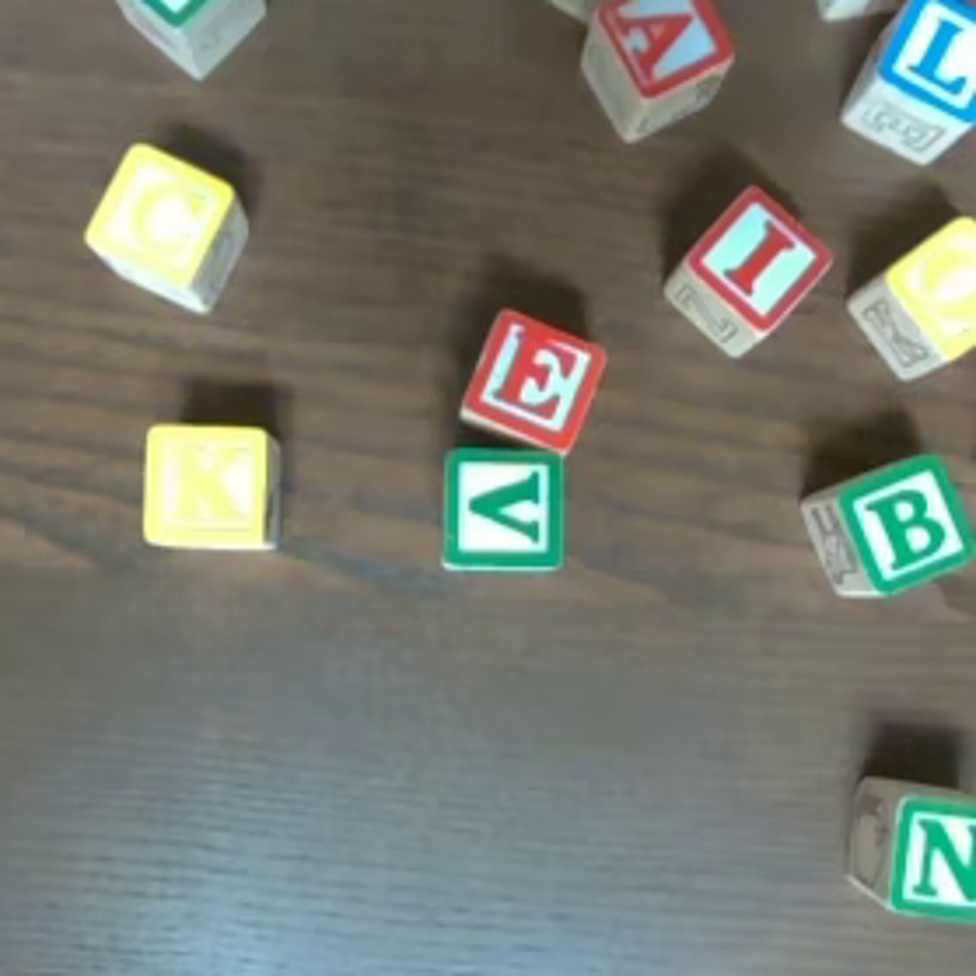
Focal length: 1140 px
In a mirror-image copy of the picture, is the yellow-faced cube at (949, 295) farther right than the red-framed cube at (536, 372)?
no
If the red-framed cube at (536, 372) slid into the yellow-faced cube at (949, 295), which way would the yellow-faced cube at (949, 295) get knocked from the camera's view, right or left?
right
